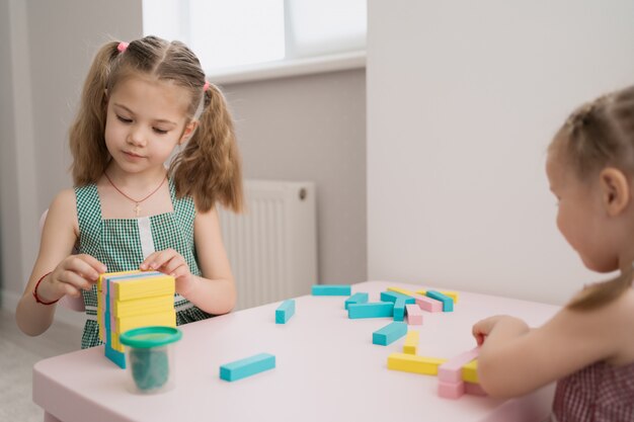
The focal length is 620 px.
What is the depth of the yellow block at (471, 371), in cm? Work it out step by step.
Edge pixels: (473, 359), (473, 383)
Real size ~ 2.6 cm
Apparent size = 383 - 359 = 24 px
Distance from the camera = focal length * real size / apparent size = 620 * 2.6 / 24 = 67.2 cm
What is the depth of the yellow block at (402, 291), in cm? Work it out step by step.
Edge pixels: (387, 287), (414, 294)
Real size ~ 5.2 cm
Apparent size = sqrt((414 - 387)**2 + (294 - 287)**2) = 28 px
Distance from the camera = focal length * real size / apparent size = 620 * 5.2 / 28 = 115.1 cm
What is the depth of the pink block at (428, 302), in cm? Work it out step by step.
Edge pixels: (415, 298), (442, 308)
Real size ~ 5.0 cm
Apparent size = sqrt((442 - 415)**2 + (308 - 298)**2) = 29 px
Distance from the camera = focal length * real size / apparent size = 620 * 5.0 / 29 = 106.9 cm
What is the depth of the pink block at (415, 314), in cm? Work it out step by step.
Edge pixels: (414, 304), (414, 325)
Real size ~ 3.4 cm
Apparent size = 325 - 304 = 21 px
Distance from the camera = focal length * real size / apparent size = 620 * 3.4 / 21 = 100.4 cm
